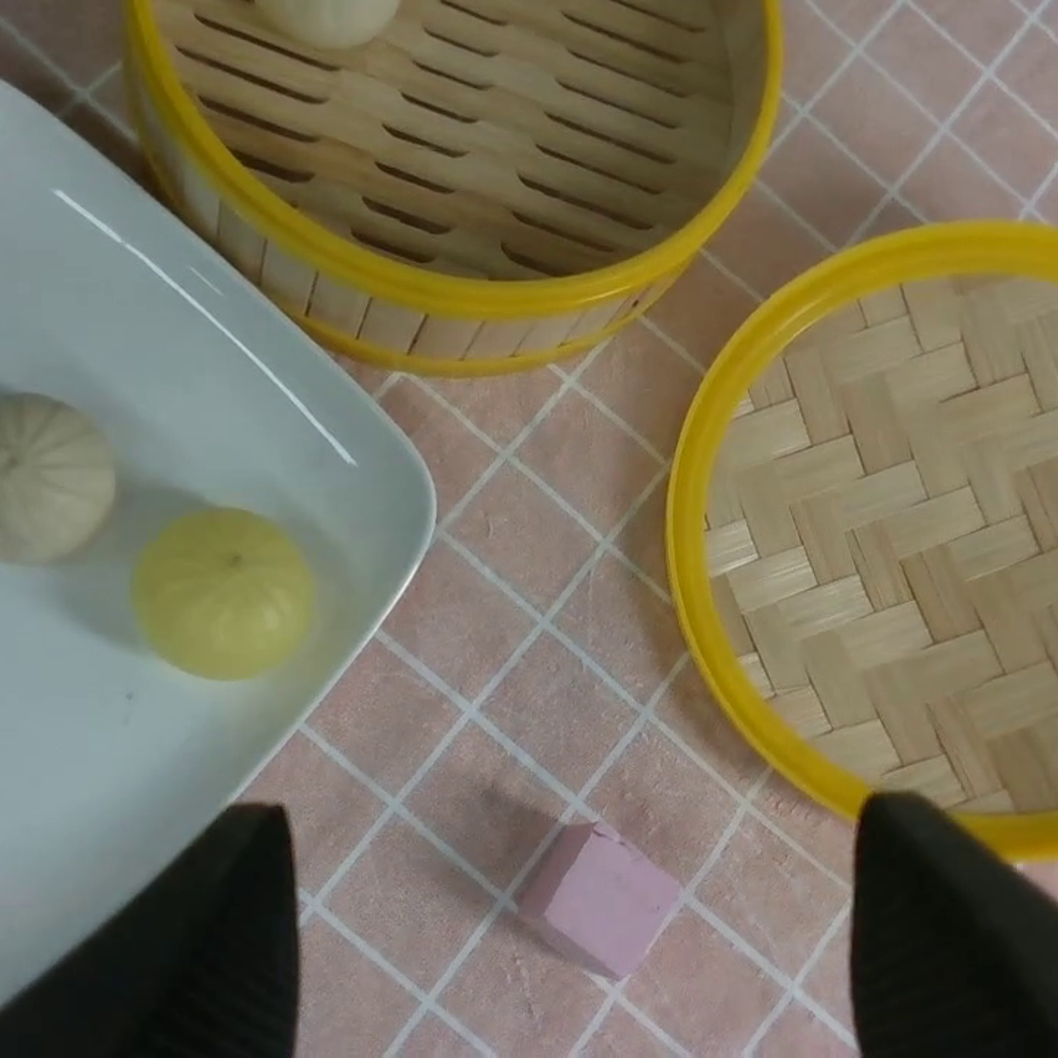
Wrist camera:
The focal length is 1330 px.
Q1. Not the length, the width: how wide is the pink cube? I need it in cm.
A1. 4 cm

